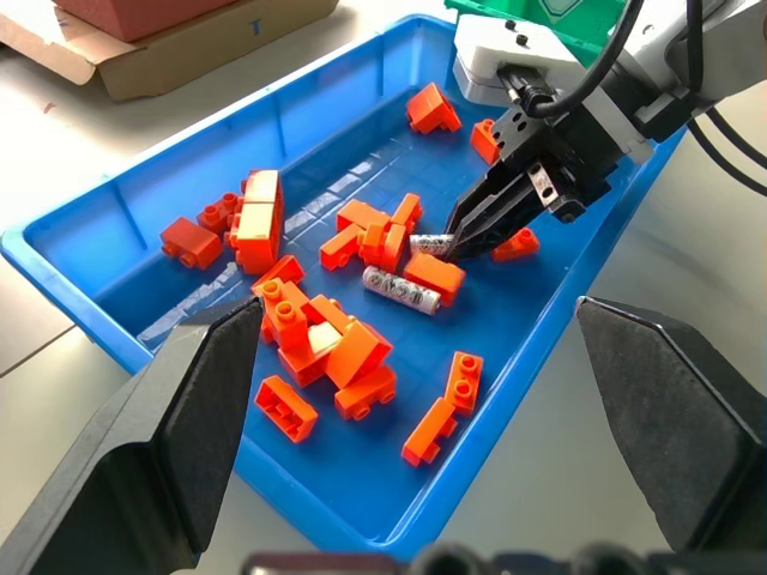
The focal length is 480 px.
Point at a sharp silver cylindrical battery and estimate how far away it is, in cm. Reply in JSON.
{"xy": [381, 282], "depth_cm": 25.9}
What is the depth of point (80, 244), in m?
0.23
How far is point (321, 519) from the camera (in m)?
0.14
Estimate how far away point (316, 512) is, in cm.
14.6
